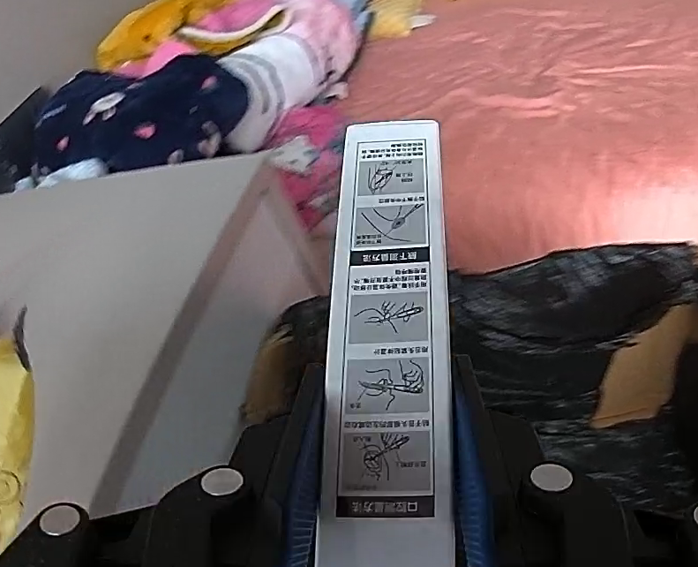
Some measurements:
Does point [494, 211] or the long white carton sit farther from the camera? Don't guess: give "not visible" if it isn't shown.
Point [494, 211].
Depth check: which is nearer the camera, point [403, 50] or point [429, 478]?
Point [429, 478].
